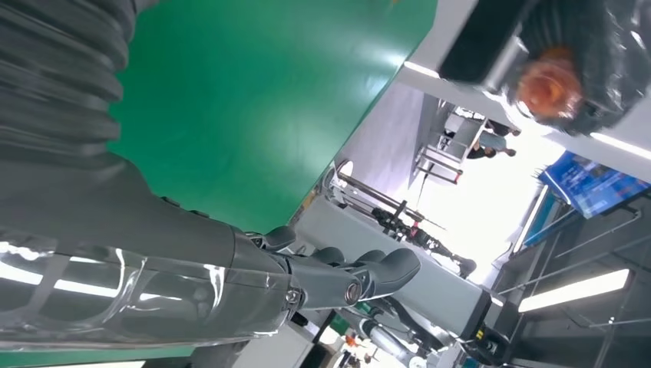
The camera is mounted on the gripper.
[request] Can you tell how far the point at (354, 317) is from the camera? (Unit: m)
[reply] 1.55
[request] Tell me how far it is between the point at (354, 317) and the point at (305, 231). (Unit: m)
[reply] 0.48
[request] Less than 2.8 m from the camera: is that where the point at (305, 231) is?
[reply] yep
